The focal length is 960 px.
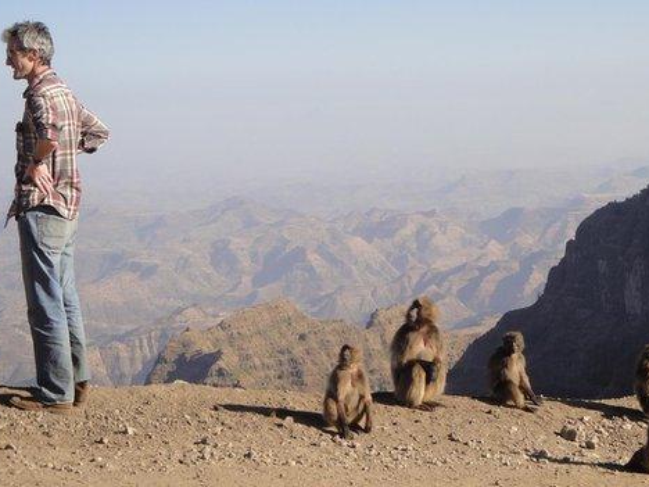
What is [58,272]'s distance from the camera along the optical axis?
10.5 meters

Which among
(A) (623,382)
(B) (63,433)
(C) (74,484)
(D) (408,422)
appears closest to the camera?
(C) (74,484)

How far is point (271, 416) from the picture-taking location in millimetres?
12057

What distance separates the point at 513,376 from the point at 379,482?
4994mm

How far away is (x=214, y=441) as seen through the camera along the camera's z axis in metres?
10.8

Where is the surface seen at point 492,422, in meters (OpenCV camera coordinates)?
(2.31, 2.45, 13.11)

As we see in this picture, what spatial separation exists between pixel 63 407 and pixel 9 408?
0.60m

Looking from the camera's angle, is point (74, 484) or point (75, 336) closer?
point (74, 484)

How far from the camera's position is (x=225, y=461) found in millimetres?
10127

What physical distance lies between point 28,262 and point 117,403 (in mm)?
2428

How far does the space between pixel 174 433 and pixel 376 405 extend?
3.16 metres

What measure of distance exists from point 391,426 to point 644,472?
3132mm

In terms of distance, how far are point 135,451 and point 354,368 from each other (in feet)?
9.73

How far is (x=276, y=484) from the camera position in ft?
31.1

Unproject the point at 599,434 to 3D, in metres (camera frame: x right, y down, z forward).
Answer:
(3.80, 2.64, 13.12)

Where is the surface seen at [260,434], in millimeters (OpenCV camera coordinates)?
(-755, 2246, 11342)

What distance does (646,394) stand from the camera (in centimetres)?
1408

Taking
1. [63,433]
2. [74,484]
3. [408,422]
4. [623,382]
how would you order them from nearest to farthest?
1. [74,484]
2. [63,433]
3. [408,422]
4. [623,382]

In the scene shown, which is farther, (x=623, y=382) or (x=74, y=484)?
(x=623, y=382)

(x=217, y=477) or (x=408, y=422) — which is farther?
(x=408, y=422)

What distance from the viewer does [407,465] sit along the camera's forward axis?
1063 cm

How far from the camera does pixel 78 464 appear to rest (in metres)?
9.71

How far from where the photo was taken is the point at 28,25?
9688mm
